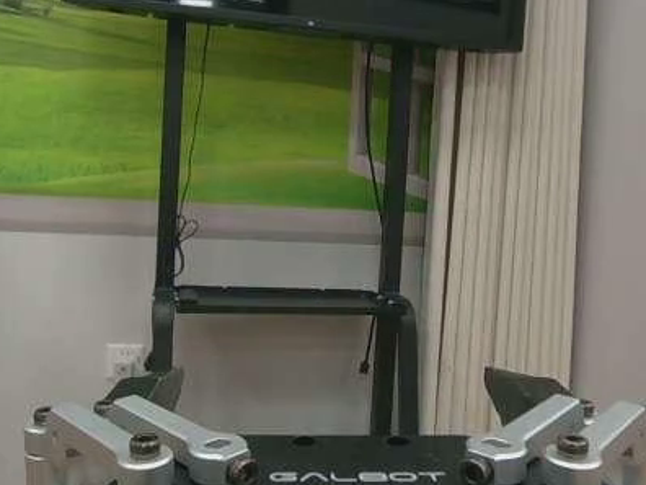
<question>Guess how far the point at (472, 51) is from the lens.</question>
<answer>137.1cm</answer>
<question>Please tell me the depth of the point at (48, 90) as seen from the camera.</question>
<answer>139.4cm</answer>
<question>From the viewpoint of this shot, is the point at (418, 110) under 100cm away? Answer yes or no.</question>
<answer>No</answer>
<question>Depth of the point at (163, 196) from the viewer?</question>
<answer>134.0cm</answer>
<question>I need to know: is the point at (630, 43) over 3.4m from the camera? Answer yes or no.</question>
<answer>No</answer>
